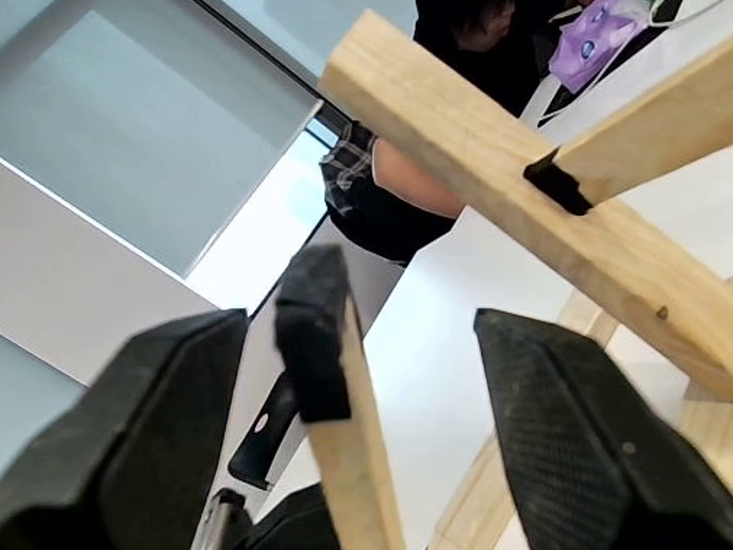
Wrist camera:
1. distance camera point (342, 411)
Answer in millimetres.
85 millimetres.
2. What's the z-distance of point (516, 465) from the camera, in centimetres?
8.4 centimetres.
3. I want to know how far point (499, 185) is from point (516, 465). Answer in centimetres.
12.1 centimetres.
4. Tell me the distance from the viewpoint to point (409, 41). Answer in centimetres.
19.3 centimetres.
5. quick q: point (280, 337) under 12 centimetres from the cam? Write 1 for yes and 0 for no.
1
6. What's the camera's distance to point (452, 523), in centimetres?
27.8 centimetres.
